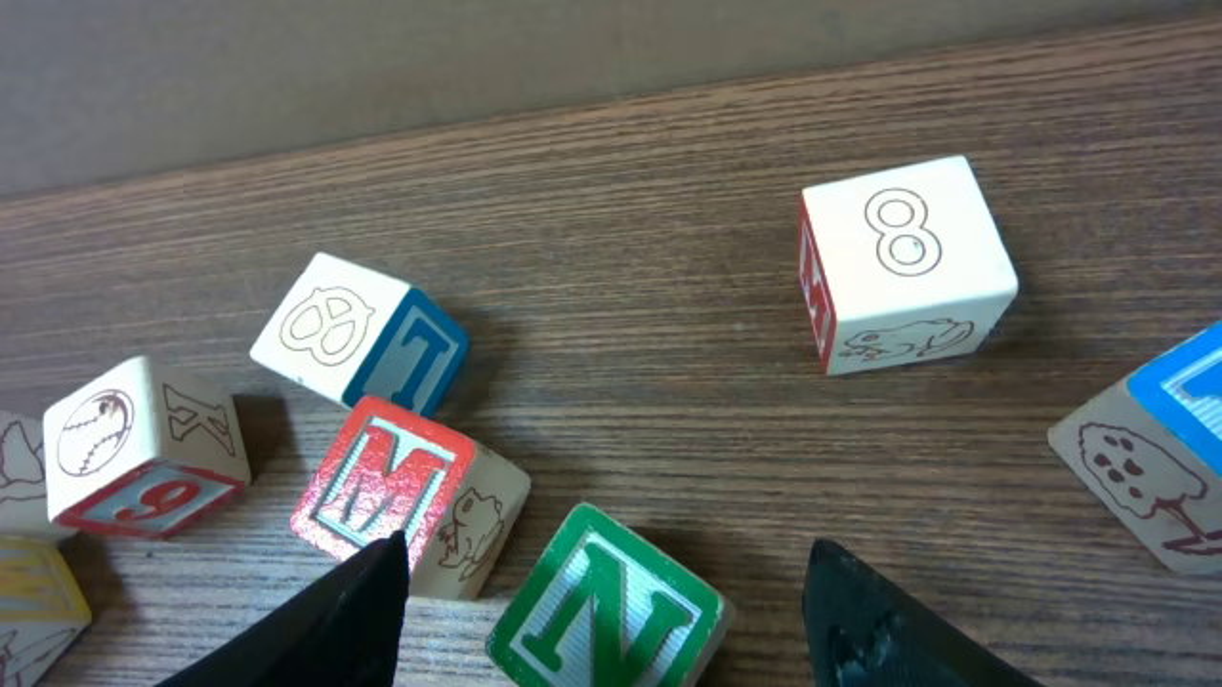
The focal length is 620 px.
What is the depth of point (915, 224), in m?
0.112
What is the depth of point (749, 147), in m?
0.165
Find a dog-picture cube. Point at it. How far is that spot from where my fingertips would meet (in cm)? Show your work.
Where the fingertips would meet: at (603, 569), depth ≈ 9.5 cm
Dog-picture cube: at (142, 436), depth ≈ 13.7 cm
Forward = object depth - fingertip depth = 13.7 - 9.5 = 4.2 cm
Right of the fingertips ≈ -10.3 cm
Down from the fingertips ≈ -1.4 cm
Distance = sqrt(forward^2 + right^2 + down^2) = sqrt(4.2^2 + (-10.3)^2 + (-1.4)^2) = 11.2 cm
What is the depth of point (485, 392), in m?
0.154
